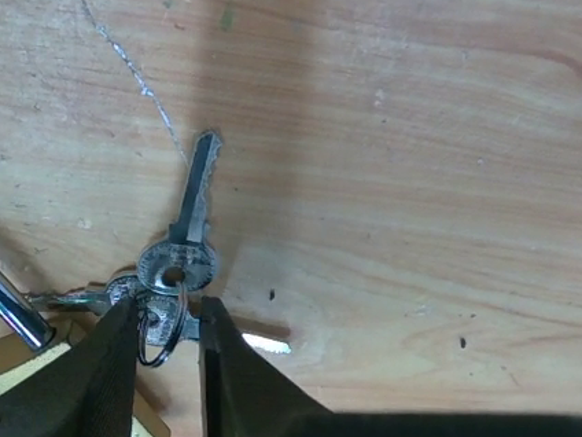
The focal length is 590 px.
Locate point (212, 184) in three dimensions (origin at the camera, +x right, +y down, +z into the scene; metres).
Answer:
(-0.018, -0.008, 0.133)

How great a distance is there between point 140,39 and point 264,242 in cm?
5.5

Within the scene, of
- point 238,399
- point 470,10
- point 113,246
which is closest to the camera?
point 238,399

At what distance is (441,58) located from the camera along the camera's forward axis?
0.12 m

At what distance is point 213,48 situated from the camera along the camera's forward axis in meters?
0.12

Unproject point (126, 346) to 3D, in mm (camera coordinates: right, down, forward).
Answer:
(-32, 25, 110)

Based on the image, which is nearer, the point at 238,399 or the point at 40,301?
the point at 238,399

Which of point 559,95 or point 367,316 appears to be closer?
point 559,95

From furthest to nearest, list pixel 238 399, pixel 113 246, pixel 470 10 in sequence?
1. pixel 113 246
2. pixel 470 10
3. pixel 238 399

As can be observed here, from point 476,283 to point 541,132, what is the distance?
1.57 inches

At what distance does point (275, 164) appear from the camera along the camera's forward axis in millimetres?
131

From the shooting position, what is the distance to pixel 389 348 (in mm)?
162

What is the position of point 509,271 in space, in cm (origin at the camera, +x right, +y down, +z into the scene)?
(5.1, 1.3, 15.0)

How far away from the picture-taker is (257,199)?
136 millimetres

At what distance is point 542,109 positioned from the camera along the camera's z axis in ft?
0.42

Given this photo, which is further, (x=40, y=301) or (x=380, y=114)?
(x=40, y=301)

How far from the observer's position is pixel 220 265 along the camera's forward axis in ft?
0.48

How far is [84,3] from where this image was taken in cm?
11.0

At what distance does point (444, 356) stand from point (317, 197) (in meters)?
0.06

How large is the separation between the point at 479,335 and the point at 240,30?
100 millimetres

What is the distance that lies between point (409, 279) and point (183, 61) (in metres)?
0.08

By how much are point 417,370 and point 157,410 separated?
76mm

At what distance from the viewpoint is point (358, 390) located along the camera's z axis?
0.562 ft
